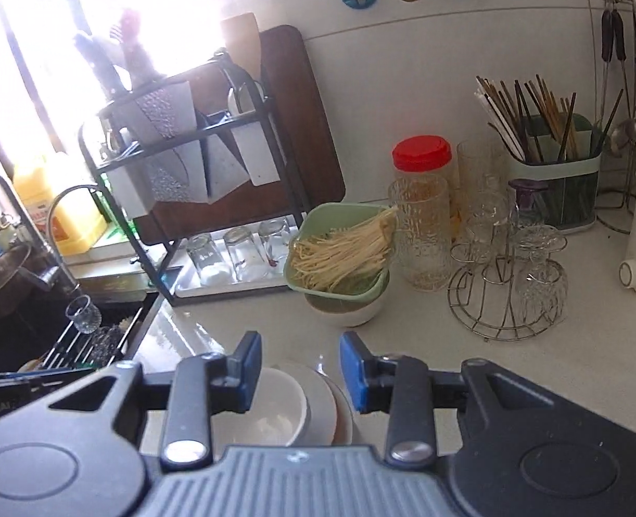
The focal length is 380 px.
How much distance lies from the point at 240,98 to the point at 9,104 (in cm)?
88.2

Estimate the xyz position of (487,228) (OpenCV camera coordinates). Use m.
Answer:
(0.232, -0.040, 0.487)

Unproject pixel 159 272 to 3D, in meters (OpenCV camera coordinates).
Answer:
(-0.289, 0.027, 0.659)

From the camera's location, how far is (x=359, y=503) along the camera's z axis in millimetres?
45

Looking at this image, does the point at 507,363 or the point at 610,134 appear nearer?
the point at 507,363

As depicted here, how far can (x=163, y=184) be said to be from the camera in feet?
1.817

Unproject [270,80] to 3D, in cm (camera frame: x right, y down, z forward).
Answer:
(-6.9, -26.9, 53.3)

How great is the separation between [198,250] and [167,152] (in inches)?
8.92

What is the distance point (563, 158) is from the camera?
48.0 centimetres

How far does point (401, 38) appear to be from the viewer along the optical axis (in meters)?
0.518

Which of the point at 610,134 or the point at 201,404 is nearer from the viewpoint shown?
the point at 201,404

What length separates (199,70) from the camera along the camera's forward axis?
444 mm

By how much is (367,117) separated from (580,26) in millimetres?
422

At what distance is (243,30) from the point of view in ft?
1.445

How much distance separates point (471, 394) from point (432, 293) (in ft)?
1.636

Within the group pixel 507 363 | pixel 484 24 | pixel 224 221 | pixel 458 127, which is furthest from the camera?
pixel 224 221

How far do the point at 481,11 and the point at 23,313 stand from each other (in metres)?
1.393

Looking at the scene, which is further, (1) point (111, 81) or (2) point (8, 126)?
(2) point (8, 126)

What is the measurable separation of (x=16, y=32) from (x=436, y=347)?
1.170 m

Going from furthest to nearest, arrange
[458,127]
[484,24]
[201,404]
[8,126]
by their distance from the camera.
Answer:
[8,126] → [458,127] → [484,24] → [201,404]

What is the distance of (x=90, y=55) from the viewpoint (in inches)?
16.06

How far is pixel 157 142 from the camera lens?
0.497 meters

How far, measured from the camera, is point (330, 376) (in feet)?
1.605
